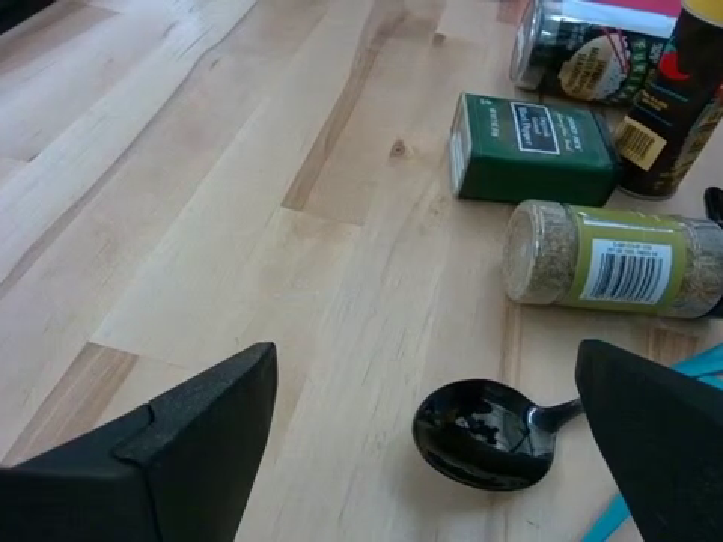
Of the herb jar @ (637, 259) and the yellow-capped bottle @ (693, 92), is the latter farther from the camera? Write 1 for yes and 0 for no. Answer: 1
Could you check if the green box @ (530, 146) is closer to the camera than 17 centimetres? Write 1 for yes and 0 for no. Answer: 0
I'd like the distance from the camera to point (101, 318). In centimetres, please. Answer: 20.3 centimetres
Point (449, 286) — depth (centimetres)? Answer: 22.5 centimetres
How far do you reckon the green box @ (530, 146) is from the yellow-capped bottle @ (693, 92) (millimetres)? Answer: 80 millimetres
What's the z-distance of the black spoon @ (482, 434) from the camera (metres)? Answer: 0.156 metres
